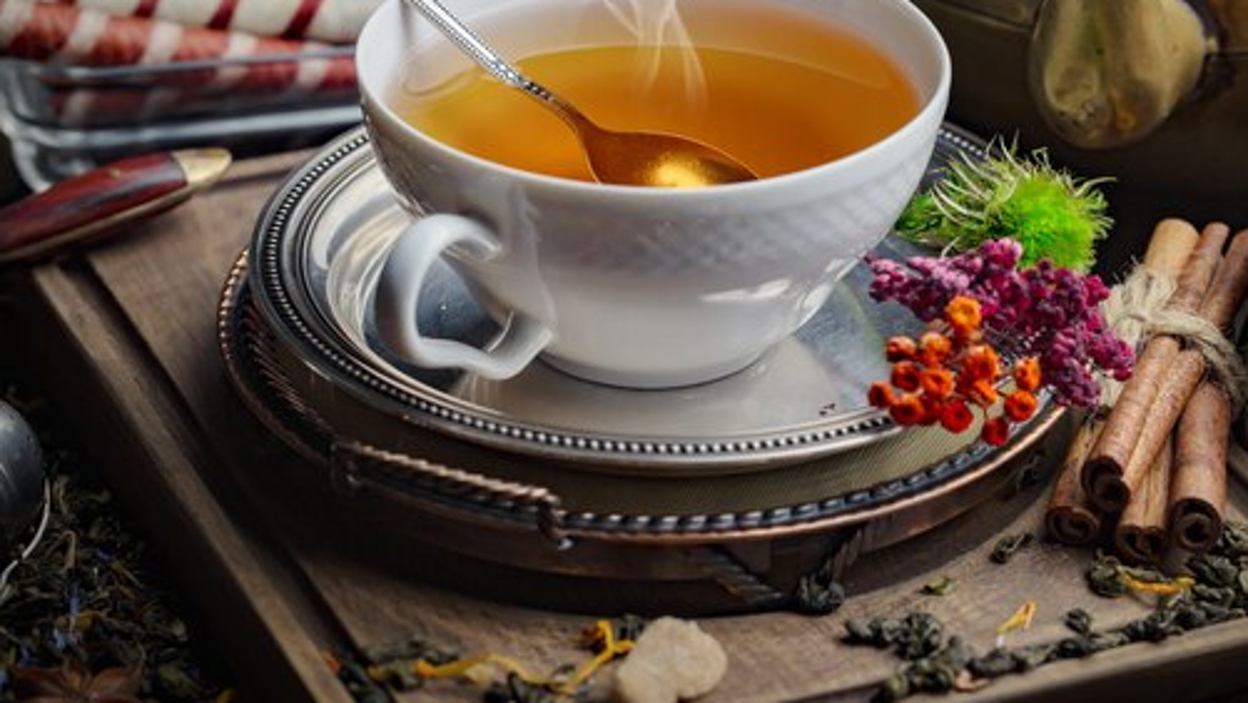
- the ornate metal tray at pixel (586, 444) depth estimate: 56.8 cm
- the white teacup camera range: 55.9 cm
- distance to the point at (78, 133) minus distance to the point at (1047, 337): 16.2 cm
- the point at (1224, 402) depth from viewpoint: 63.1 cm
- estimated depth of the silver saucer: 59.3 cm
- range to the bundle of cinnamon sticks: 62.0 cm
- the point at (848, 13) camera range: 63.5 cm
